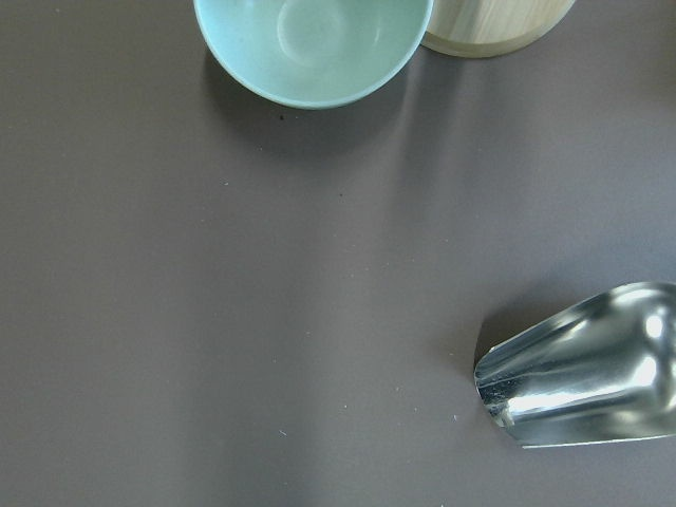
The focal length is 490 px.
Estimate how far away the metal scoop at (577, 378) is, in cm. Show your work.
Actual size ≈ 9.4 cm
Edge pixels: (572, 306), (582, 444)
Apparent size = √((582 - 572)² + (444 - 306)²) = 138 px
Depth = focal length × actual size / apparent size = 490 × 9.4 / 138 = 33.4 cm
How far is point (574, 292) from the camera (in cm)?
33.2
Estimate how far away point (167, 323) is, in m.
0.339
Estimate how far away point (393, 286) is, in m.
0.335
